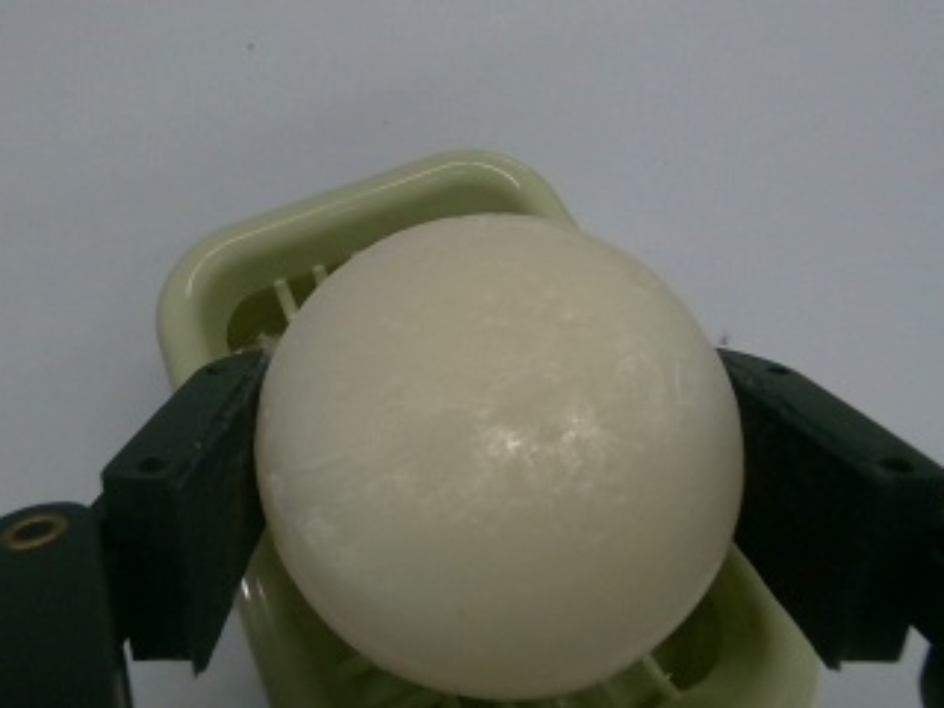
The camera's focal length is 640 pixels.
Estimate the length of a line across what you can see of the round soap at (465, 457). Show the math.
True size ≈ 6.0 cm
Endpoints: (258, 457), (741, 457)
Size in pixels = 741 - 258 = 483 px
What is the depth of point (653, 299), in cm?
8.2
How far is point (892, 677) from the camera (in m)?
0.108
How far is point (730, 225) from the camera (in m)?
0.168
